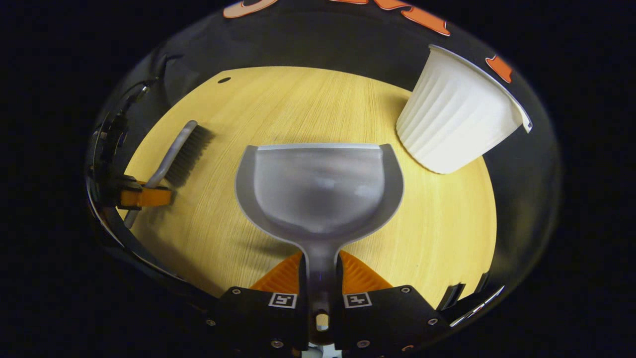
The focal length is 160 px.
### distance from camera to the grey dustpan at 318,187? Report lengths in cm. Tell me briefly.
Close to 16.8 centimeters.

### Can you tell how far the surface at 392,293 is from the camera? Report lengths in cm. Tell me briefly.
Roughly 6.1 centimeters.

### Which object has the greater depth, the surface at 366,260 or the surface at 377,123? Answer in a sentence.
The surface at 377,123 lies farther out.

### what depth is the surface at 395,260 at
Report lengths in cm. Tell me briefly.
15.2 centimeters, roughly.

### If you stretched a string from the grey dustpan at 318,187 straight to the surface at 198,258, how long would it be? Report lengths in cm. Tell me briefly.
Roughly 18.8 centimeters.

